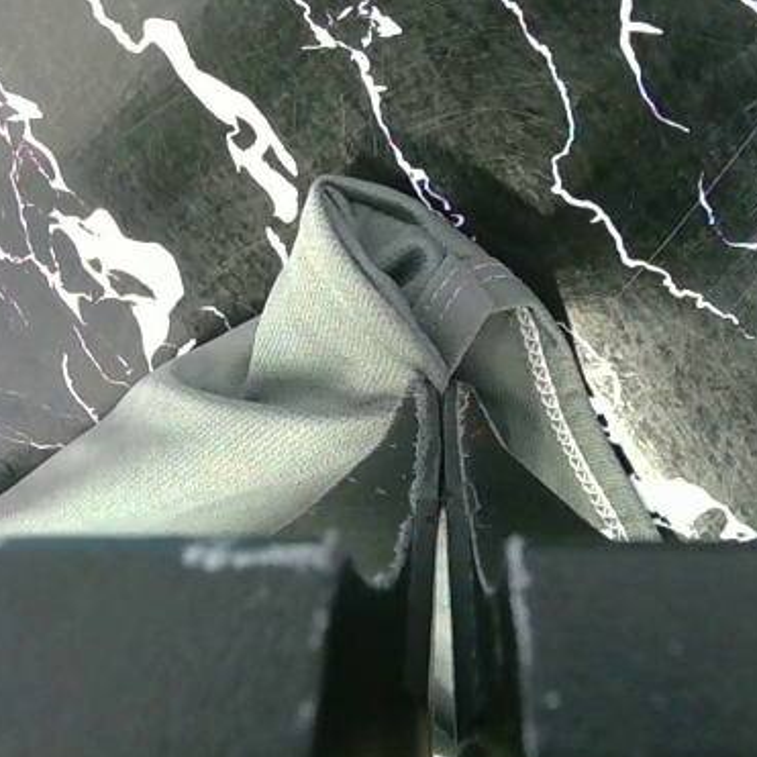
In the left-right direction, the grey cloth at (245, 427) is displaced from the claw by 1.8 in to the left.
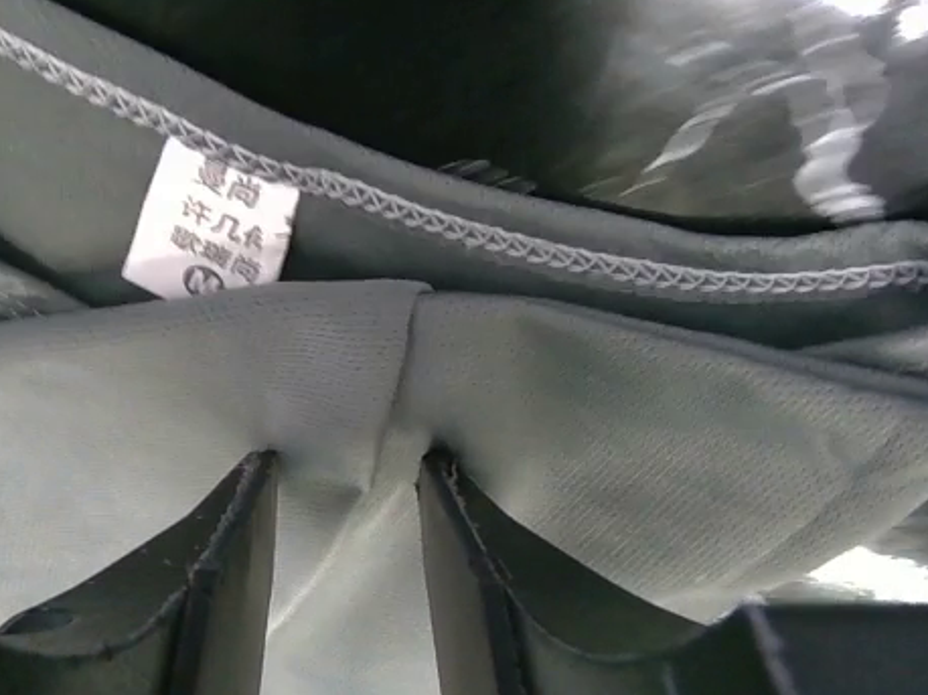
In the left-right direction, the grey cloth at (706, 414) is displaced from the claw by 2.2 in to the right.
